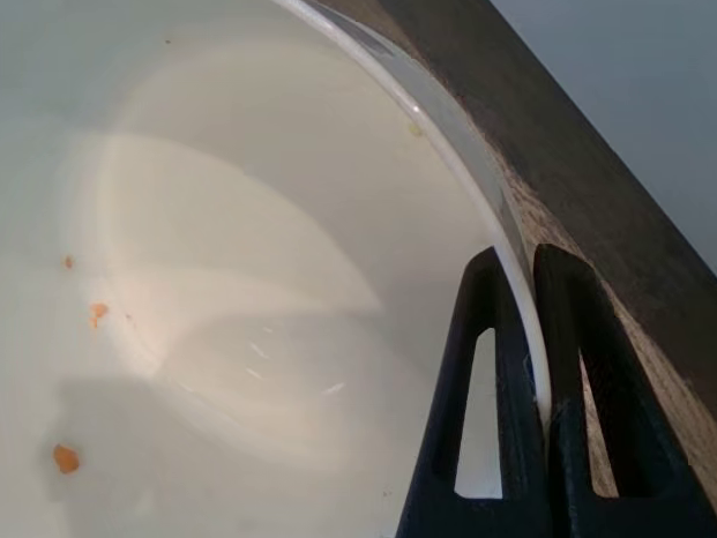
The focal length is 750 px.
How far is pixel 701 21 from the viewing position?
0.377 metres

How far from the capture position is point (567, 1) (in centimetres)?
50.3

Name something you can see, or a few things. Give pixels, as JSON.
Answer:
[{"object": "dish", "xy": [246, 162]}]

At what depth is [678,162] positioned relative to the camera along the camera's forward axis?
19.51 inches

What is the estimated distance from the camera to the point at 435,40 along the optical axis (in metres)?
0.746

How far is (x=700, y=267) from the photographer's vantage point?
2.176ft

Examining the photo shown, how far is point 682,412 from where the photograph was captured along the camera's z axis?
0.632 metres

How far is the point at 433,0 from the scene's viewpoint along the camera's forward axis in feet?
2.484

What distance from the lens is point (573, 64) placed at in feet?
1.805
